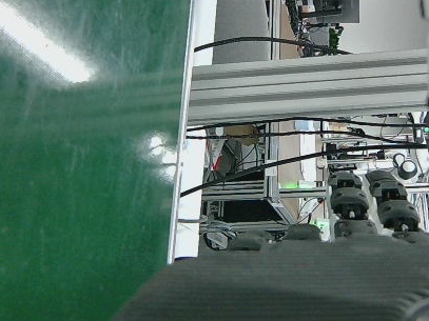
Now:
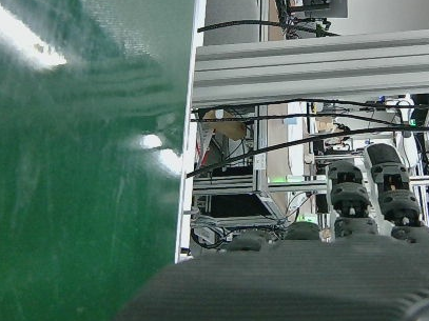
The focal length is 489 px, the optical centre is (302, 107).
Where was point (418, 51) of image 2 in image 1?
[417, 70]
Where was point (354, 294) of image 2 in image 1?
on the gripper
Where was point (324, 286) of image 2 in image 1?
on the gripper
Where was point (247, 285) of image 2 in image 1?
on the gripper
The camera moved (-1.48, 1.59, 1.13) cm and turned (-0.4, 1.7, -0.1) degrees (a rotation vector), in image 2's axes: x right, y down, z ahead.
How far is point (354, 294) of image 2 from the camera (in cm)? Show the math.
Same point in image 1: it moves with the camera, so can't triangulate
Depth by eye ≈ 7.9 cm
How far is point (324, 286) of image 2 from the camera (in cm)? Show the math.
Same point in image 1: it moves with the camera, so can't triangulate
Depth by eye ≈ 8.1 cm
